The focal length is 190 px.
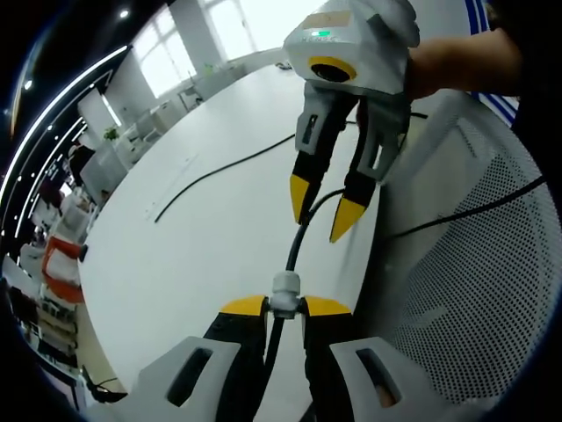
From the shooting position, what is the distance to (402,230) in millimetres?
231

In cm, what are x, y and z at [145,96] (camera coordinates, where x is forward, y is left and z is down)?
(271.3, 314.3, -264.5)

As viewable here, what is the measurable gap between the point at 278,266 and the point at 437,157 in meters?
0.290

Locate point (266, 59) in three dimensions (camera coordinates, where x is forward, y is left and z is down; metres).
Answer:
(1.767, 0.215, -1.946)

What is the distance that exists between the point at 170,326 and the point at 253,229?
0.255m

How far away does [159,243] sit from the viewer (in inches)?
15.07

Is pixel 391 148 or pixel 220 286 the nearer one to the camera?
pixel 391 148

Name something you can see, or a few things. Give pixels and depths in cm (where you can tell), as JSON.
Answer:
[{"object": "thin black cable", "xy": [298, 242]}, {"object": "small white gland", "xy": [285, 293], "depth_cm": 11.2}]

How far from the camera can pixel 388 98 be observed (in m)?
0.088

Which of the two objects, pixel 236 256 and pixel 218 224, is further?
pixel 218 224

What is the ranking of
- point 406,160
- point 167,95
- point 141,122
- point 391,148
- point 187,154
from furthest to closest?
point 167,95 > point 141,122 > point 187,154 > point 406,160 > point 391,148

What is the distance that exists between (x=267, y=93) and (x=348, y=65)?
3.042 feet

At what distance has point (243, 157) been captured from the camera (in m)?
0.487

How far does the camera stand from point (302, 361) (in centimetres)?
19.0

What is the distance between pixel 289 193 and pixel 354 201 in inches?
9.32

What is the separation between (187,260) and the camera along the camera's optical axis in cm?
33.3

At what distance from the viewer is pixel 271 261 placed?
29.3 cm

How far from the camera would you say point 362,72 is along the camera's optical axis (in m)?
0.067
